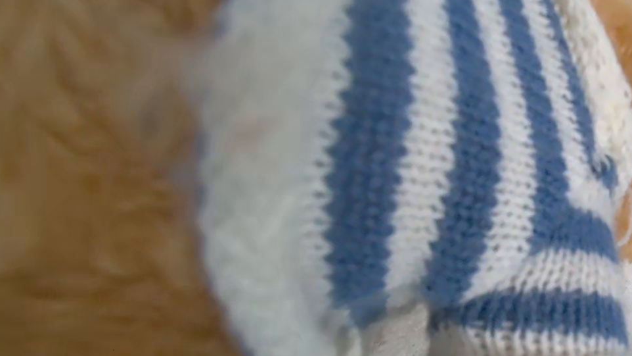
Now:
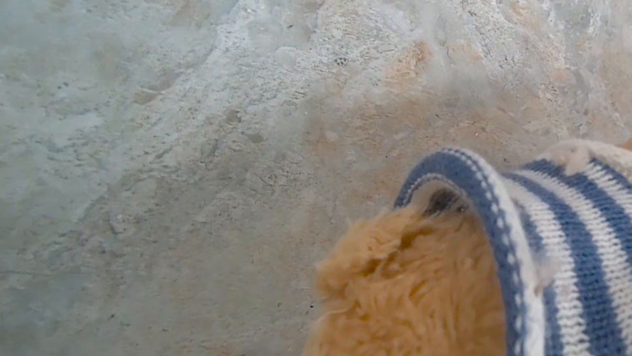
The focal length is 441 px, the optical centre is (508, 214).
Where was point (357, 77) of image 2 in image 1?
out of view
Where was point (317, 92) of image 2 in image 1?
out of view
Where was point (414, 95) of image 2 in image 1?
out of view
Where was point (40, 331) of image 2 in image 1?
out of view
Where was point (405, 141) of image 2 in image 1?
out of view
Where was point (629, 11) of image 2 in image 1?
out of view
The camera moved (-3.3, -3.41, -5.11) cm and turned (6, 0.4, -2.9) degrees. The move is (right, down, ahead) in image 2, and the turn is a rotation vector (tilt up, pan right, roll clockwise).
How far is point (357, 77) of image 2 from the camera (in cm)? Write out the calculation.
Same point in image 1: out of view, so can't triangulate
Depth by eye ≈ 24.0 cm
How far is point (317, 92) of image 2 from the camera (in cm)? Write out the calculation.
Same point in image 1: out of view, so can't triangulate
Depth by eye ≈ 23.0 cm
